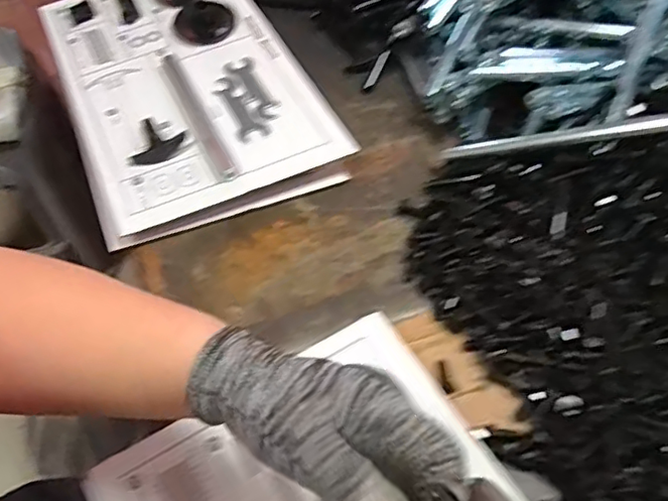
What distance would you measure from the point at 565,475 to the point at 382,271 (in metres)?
0.189

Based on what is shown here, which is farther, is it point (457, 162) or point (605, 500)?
point (457, 162)

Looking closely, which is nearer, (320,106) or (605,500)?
(605,500)

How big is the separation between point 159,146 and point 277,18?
30.3cm

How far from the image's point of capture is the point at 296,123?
557 millimetres

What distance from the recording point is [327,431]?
0.836 ft

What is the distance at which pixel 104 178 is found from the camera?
0.510 meters

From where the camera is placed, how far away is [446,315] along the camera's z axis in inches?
19.41

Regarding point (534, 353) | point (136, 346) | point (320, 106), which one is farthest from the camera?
point (320, 106)

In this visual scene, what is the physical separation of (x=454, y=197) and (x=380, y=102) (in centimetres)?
15.3

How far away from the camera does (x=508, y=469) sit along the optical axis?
0.443m

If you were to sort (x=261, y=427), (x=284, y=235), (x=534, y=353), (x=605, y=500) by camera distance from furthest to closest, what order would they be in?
(x=284, y=235)
(x=534, y=353)
(x=605, y=500)
(x=261, y=427)

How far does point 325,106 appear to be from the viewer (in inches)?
22.90

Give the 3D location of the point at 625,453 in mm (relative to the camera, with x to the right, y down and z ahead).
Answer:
(182, 128, 427)

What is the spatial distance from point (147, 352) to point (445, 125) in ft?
1.371

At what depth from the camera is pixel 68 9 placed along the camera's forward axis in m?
0.638

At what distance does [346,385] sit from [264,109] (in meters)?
0.363

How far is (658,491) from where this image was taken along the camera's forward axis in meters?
0.413

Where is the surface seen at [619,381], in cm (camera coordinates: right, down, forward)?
(18.7, 8.6, 44.4)

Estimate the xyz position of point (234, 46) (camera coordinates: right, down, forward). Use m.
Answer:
(-0.108, -0.220, 0.613)

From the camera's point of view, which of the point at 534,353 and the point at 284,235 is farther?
the point at 284,235

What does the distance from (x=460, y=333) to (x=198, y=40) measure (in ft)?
1.325

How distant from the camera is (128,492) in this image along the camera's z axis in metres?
0.366
